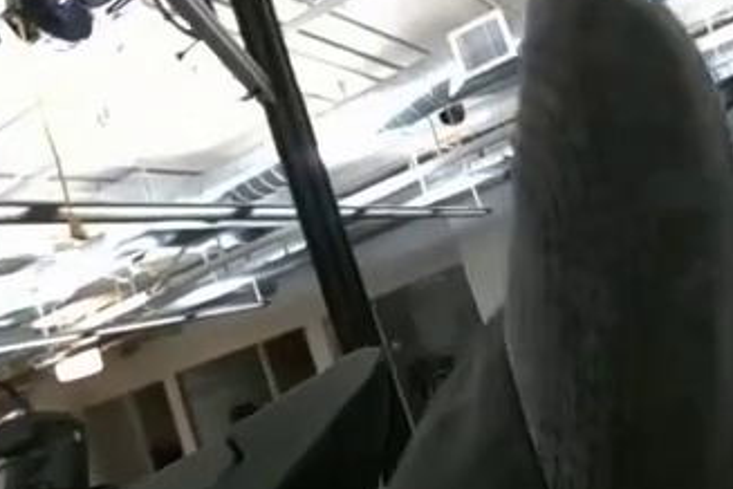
Q: Estimate how far the hat at (x=626, y=292) sits to the left or right of the gripper tips. Use cm.
A: right 0.9 cm
Q: Depth reading at the hat at (x=626, y=292)?
[A] 4.3 cm [B] 9.0 cm [C] 2.1 cm [D] 18.9 cm
A: [B]
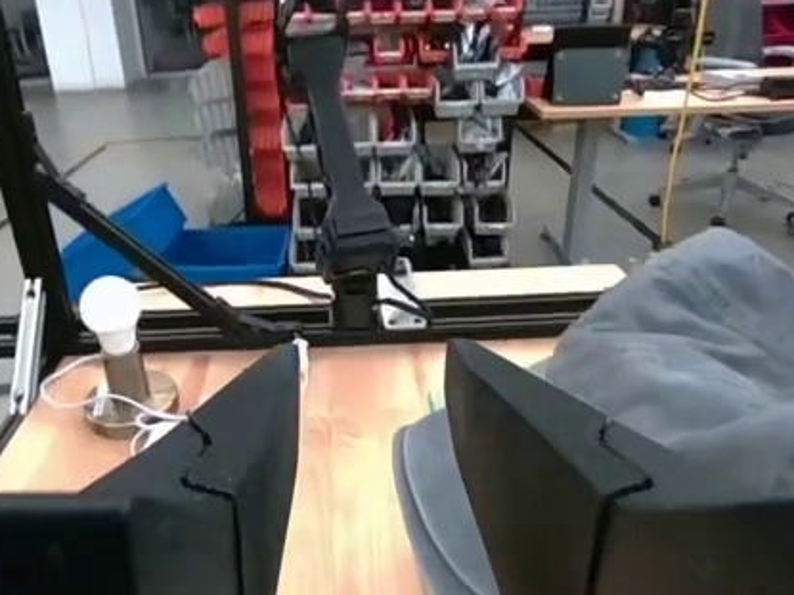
Q: Estimate how far the hat at (x=731, y=362) sits to the left or right of the gripper tips.
[A] left 17.2 cm [B] right 17.2 cm
A: [B]
Q: Depth reading at the hat at (x=731, y=362)?
[A] 13.8 cm [B] 26.6 cm
A: [B]
